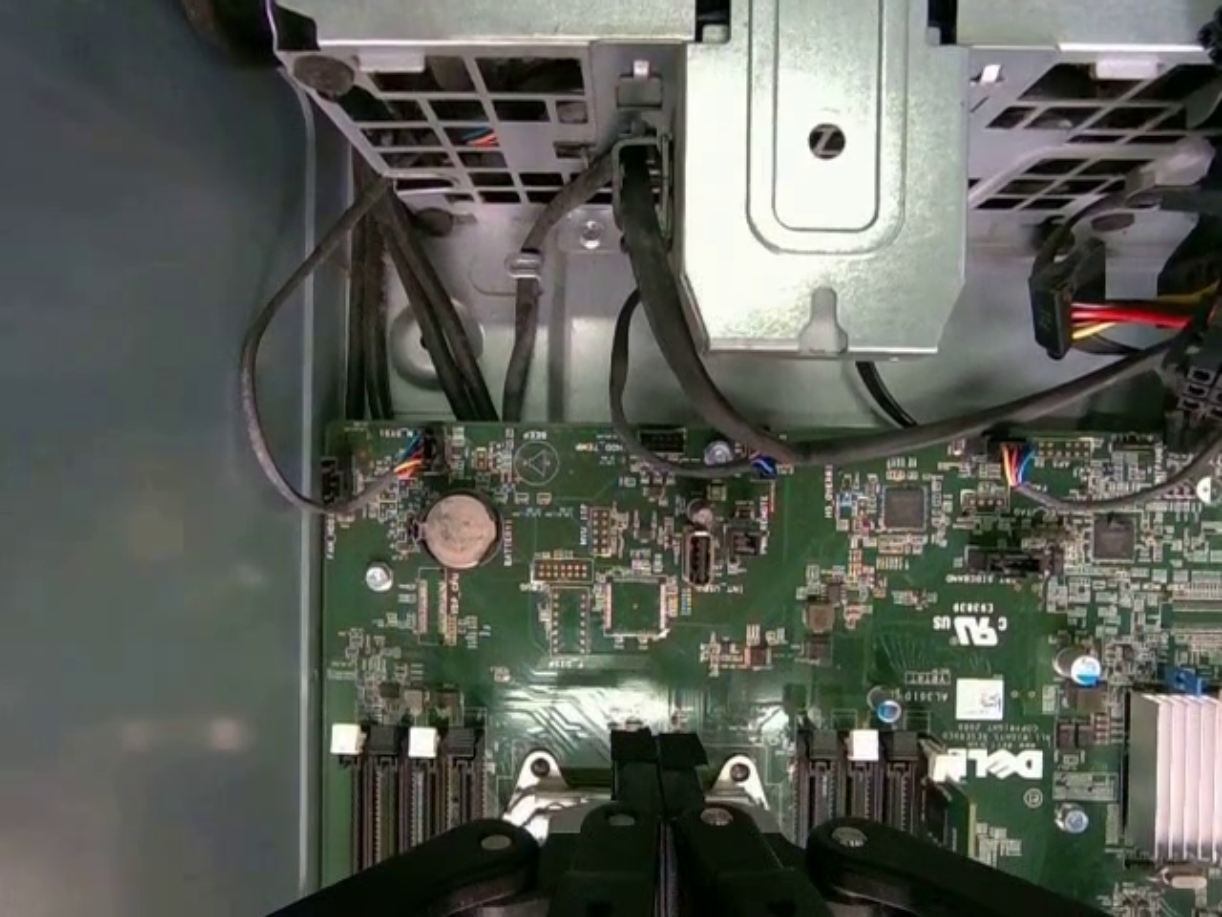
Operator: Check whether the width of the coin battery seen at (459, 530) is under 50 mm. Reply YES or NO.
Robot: YES
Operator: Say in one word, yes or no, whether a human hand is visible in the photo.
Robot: No
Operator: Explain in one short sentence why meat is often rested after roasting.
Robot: Resting lets the juices settle so that less liquid runs out when the meat is cut.
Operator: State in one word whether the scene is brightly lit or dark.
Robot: Bright
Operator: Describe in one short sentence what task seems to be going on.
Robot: A gripper is positioned over the inside of an open computer, apparently to work on its parts.
